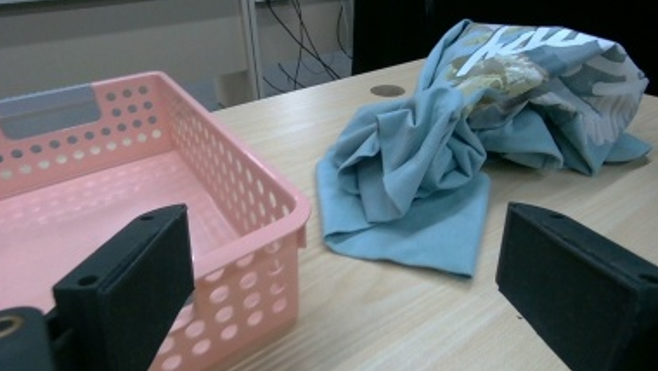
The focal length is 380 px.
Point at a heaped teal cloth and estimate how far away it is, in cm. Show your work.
Position in the image: (392, 205)
Edges: (327, 245), (615, 43)
Apparent size = sqrt((615 - 327)**2 + (245 - 43)**2) = 352 px
Actual size ~ 25.9 cm
Depth = focal length * actual size / apparent size = 380 * 25.9 / 352 = 28.0 cm
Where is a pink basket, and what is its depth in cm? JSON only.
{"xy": [51, 186], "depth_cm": 35.7}
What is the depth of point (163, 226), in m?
0.083
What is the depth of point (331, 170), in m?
0.344
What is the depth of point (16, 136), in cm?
33.1
